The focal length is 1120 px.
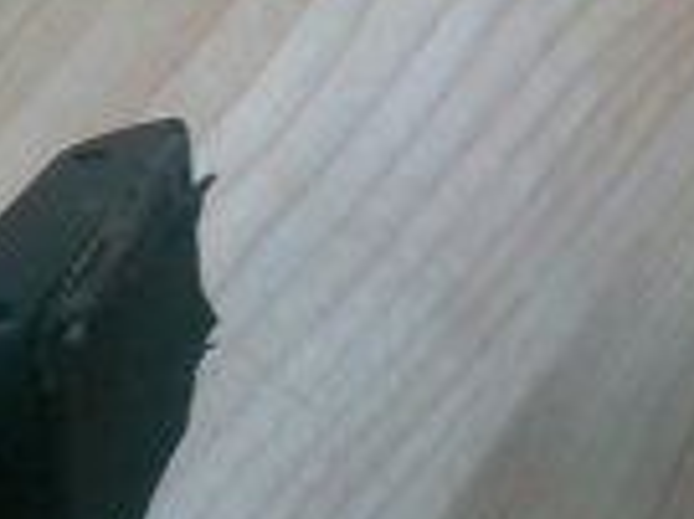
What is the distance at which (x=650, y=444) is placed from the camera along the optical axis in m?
0.13

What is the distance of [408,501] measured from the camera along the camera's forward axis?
138mm

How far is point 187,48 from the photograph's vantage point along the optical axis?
6.70 inches

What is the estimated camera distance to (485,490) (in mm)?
135

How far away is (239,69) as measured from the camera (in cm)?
16.6

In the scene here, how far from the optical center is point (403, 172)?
152 mm

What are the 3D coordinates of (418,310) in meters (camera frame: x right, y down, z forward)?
(0.010, 0.007, 0.145)

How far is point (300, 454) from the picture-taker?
0.14 m

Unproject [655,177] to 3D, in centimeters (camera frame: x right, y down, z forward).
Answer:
(4.0, -1.1, 13.9)

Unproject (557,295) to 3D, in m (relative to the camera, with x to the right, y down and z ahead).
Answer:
(0.027, 0.004, 0.139)

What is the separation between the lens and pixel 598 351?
0.444 ft

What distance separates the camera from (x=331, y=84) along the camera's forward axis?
0.524 feet
